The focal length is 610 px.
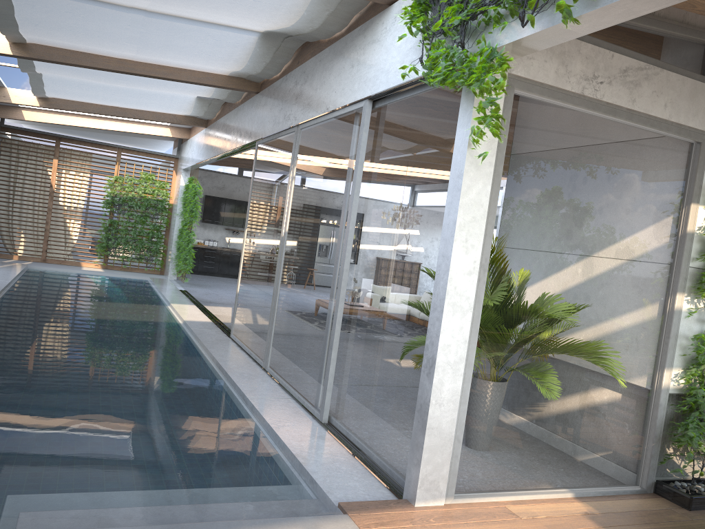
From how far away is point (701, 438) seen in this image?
4.36 metres

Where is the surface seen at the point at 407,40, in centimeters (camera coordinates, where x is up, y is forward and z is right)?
(163, 445, 40)

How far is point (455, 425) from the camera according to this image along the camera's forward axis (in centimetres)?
373

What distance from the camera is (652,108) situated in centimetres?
413

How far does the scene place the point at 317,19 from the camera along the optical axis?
5.60m

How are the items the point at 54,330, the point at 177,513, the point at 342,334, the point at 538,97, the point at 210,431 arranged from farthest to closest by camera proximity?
the point at 54,330 > the point at 342,334 > the point at 210,431 > the point at 538,97 > the point at 177,513

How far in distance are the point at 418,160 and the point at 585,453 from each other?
235cm

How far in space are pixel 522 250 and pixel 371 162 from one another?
1658 mm

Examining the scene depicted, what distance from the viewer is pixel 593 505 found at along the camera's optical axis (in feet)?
13.4

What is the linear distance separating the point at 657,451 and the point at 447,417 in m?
1.89

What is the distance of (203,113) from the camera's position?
11474 millimetres

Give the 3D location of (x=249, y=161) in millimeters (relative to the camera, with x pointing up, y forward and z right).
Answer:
(2770, 16431, -2770)

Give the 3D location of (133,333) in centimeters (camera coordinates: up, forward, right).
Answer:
(-91, 815, -292)

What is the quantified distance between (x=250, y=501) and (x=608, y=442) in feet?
8.29

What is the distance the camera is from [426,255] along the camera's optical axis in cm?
406

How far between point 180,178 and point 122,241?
7.04 feet

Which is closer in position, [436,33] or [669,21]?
[436,33]

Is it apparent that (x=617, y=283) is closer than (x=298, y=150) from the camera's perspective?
Yes

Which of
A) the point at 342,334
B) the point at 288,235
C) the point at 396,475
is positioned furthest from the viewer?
the point at 288,235

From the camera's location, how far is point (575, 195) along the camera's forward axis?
4.01m

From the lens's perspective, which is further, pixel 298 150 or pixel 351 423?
pixel 298 150

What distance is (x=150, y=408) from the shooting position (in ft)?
16.7

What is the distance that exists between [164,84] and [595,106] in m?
6.92
